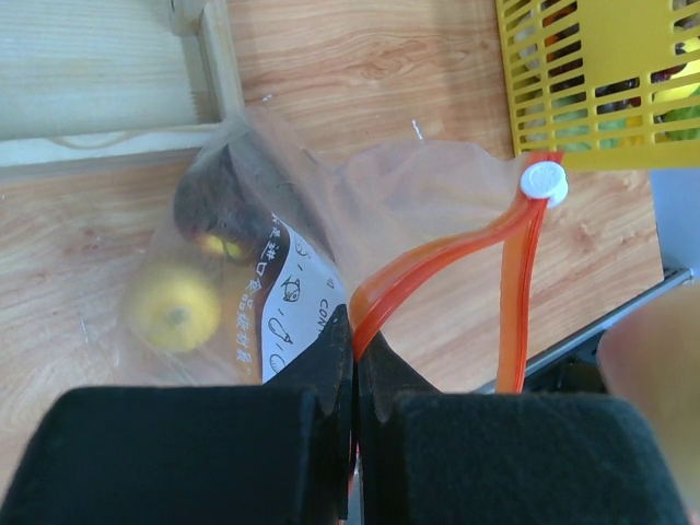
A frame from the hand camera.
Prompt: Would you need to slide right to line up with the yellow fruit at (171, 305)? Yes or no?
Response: no

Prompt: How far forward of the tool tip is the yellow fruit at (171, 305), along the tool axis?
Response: 0.098 meters

